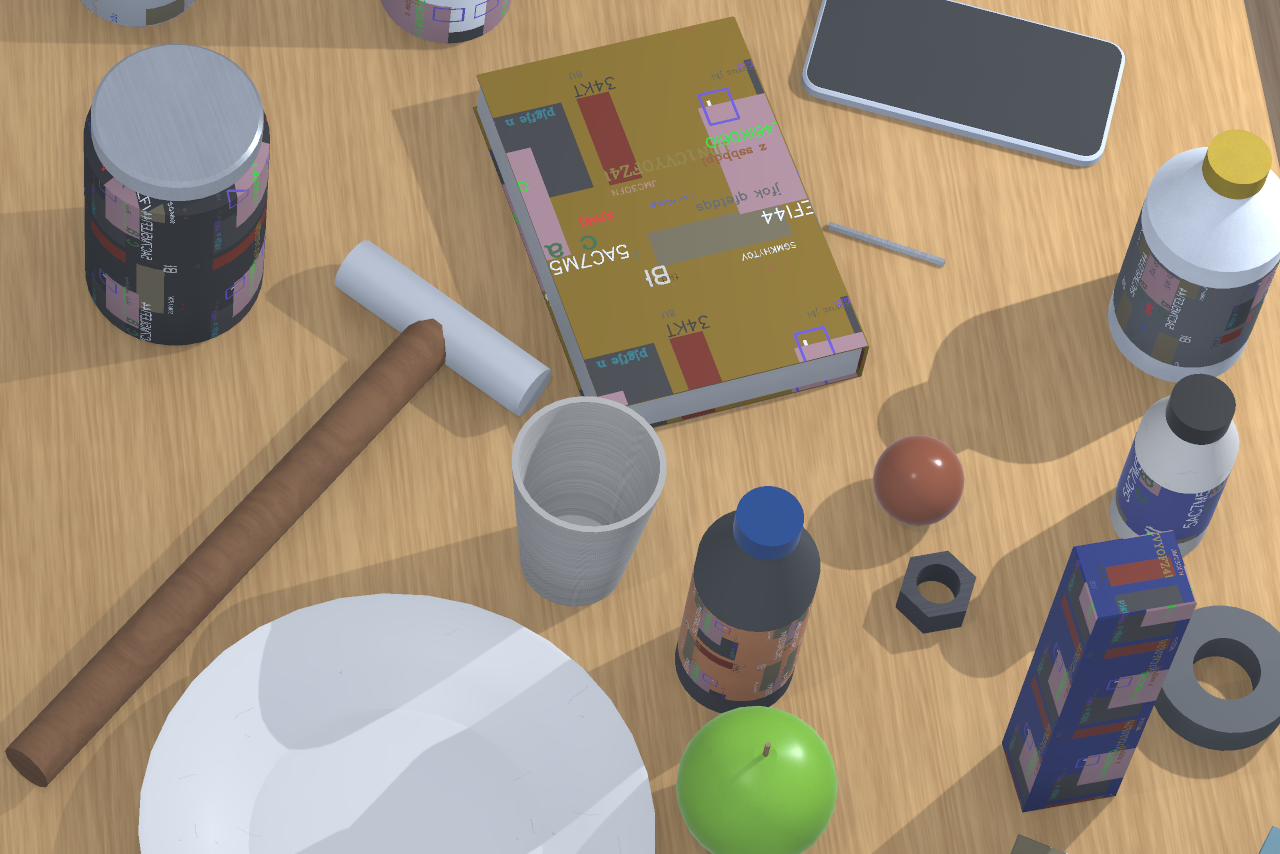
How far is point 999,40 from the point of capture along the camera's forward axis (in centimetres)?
239.6

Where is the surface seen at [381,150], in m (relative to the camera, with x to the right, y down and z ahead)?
(-0.126, -0.135, 2.340)

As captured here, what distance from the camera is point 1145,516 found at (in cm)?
224.0

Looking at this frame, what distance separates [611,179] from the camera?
7.575ft

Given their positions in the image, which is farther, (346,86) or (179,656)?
(346,86)

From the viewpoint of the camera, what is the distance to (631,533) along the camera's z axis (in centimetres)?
216.1

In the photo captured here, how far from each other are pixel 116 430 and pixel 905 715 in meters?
0.392

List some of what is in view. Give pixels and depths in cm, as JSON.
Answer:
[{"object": "hammer", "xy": [286, 492], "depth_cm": 221.3}, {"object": "bottle", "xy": [1199, 260], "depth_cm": 222.7}]

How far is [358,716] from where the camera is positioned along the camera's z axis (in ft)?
7.163

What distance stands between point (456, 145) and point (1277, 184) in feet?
1.316

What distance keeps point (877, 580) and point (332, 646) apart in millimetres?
260

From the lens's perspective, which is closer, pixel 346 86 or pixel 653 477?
pixel 653 477

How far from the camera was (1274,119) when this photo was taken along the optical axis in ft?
11.102

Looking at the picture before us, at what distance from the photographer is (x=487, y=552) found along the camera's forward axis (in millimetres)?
2236

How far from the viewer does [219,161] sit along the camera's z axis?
2161 mm

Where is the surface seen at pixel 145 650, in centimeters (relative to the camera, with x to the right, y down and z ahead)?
(-22.3, 10.1, 216.8)

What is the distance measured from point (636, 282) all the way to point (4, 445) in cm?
30.7
